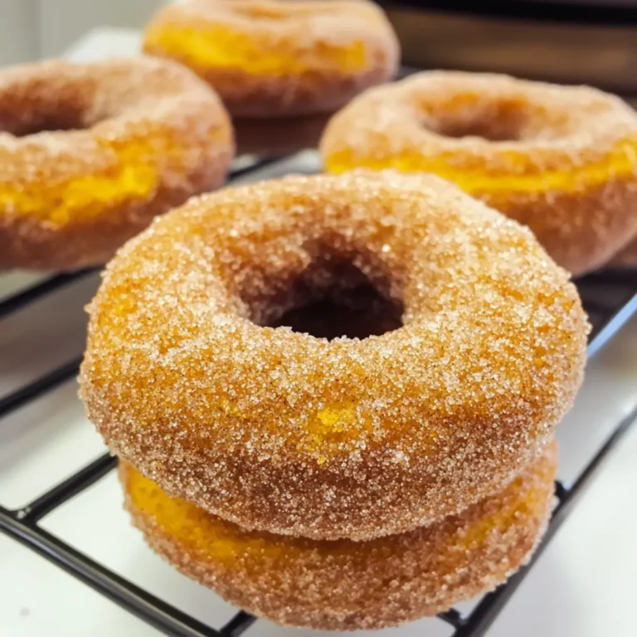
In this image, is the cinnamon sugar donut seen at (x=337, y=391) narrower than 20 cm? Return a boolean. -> true
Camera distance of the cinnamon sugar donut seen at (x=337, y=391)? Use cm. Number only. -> 18.5
